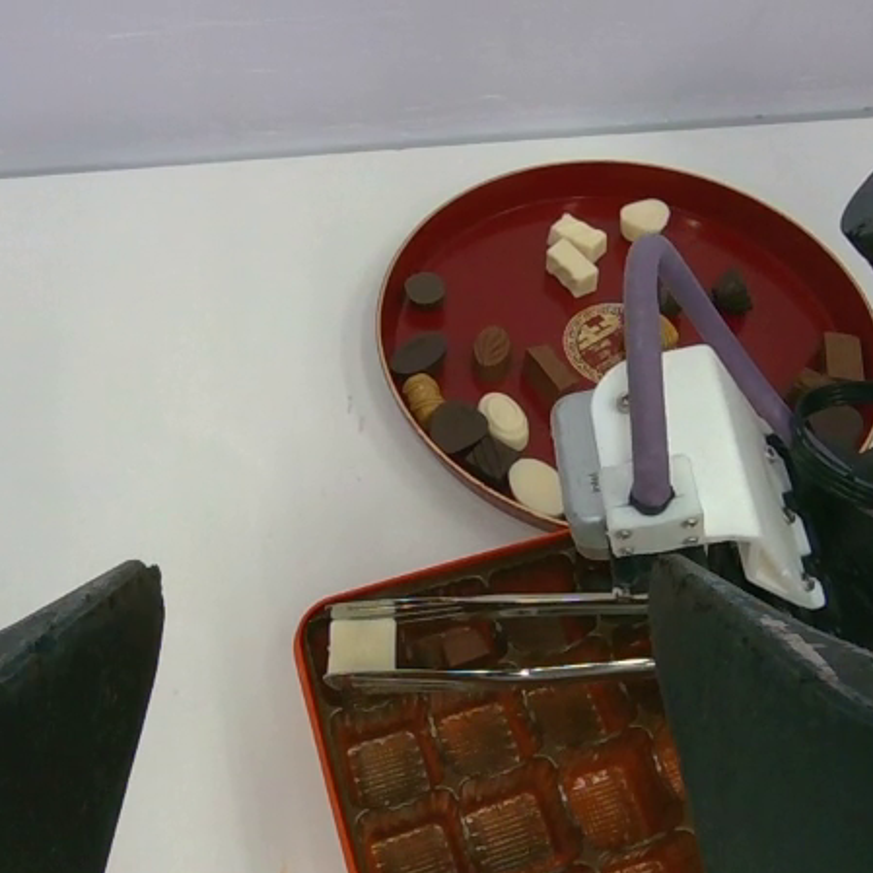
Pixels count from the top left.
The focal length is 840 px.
Operator: fingertips to the chocolate at (420, 354) under 26 cm? Return a boolean.
Robot: False
